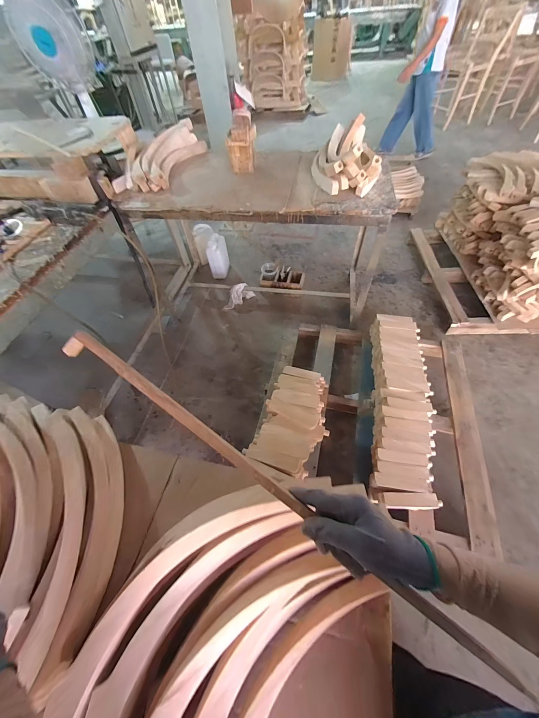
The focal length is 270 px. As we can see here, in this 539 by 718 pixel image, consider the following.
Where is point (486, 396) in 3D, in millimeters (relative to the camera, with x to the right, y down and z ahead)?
(1157, 198, 1420)

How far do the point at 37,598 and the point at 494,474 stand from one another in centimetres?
171.3

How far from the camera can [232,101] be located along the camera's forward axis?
2.006 meters

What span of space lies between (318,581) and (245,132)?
1605mm

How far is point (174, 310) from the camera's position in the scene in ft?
6.044

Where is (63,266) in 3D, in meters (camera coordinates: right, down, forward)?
(-0.851, -0.381, 1.099)

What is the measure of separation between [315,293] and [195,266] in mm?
994

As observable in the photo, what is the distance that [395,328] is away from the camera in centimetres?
138.3

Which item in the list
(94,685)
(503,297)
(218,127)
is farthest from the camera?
(218,127)

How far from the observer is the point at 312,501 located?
0.306 metres

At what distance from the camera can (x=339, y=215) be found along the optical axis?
43.24 inches

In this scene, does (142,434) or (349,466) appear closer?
(349,466)

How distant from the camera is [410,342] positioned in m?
1.340

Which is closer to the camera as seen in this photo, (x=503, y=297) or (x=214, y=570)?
(x=214, y=570)

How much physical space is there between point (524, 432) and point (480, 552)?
2.300 feet

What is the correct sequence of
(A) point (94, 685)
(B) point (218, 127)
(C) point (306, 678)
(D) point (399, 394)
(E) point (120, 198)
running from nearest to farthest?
(A) point (94, 685) < (C) point (306, 678) < (D) point (399, 394) < (E) point (120, 198) < (B) point (218, 127)

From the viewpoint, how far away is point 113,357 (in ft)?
1.054

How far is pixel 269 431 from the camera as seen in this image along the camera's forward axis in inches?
37.64

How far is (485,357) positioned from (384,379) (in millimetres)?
850

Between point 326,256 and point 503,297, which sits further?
point 326,256

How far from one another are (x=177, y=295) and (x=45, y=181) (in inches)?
35.02

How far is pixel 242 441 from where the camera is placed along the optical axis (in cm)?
134.6

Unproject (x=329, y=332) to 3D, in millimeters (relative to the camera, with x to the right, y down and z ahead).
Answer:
(353, -154, 1570)
